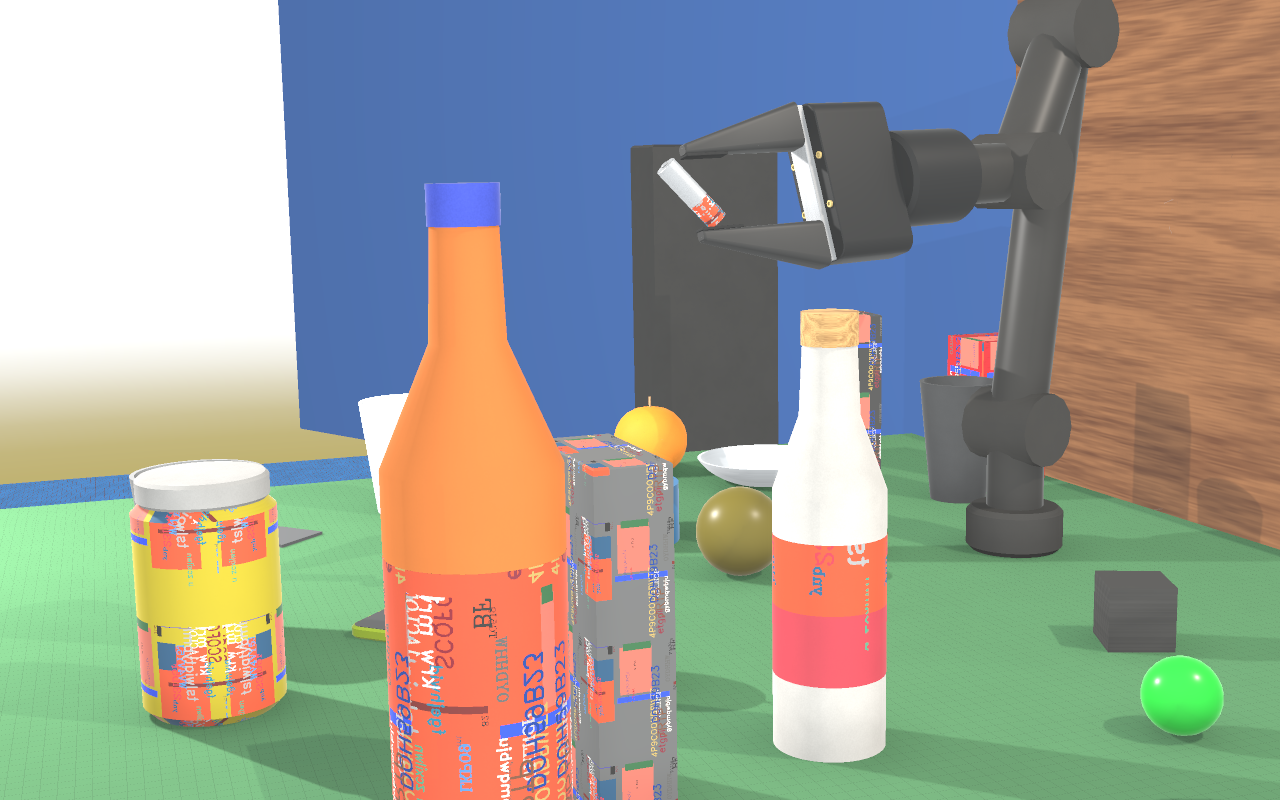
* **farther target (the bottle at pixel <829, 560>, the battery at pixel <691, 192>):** the battery
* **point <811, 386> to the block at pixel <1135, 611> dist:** 0.31 meters
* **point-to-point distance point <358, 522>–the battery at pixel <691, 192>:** 0.53 meters
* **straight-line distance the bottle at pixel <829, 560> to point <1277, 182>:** 0.80 meters
